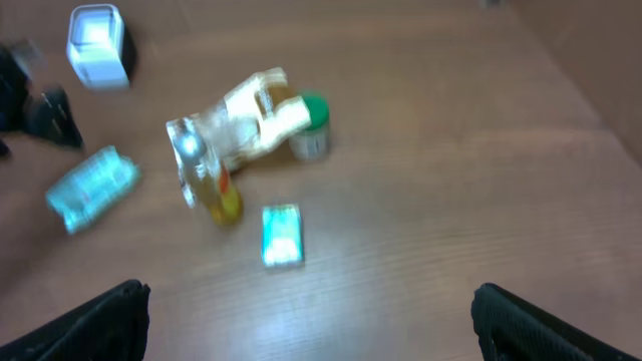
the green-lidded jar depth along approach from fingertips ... 38.8 cm.
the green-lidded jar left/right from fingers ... 1.3 cm to the left.
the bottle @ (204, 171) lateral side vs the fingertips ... Left.
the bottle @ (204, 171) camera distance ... 37.3 cm.
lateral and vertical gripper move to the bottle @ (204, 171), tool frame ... 13.3 cm to the left, then 7.6 cm down.
